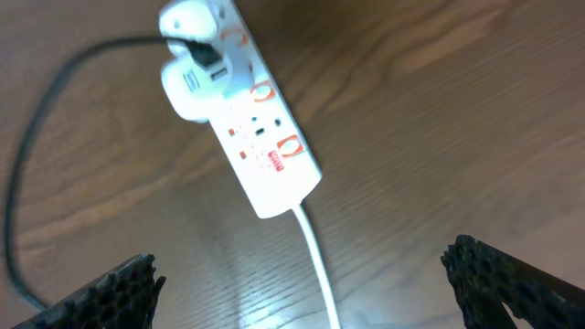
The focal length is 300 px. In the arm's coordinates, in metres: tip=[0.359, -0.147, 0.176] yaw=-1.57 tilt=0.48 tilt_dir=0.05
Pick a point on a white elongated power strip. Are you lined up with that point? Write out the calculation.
White elongated power strip: pixel (224, 92)
Spot straight below the gripper: (295, 211)
Offset right in the picture ≈ -0.055 m
Offset up in the picture ≈ 0.096 m
Picture right, in the arm's axes = (cos(yaw), sin(yaw)) = (cos(-1.57), sin(-1.57)) = (0.001, -1.000)
Picture up, in the arm's axes = (-sin(yaw), cos(yaw)) = (1.000, 0.001)
Move = offset right × picture right + offset up × picture up = -0.055 × (0.001, -1.000) + 0.096 × (1.000, 0.001) = (0.096, 0.055) m
Target = tip + move = (0.359, -0.147) + (0.096, 0.055) = (0.455, -0.092) m
Distance to move = √(0.096² + 0.055²) = 0.111 m
Lined up (within 0.02 m)? 0.111 ≥ 0.02, so no
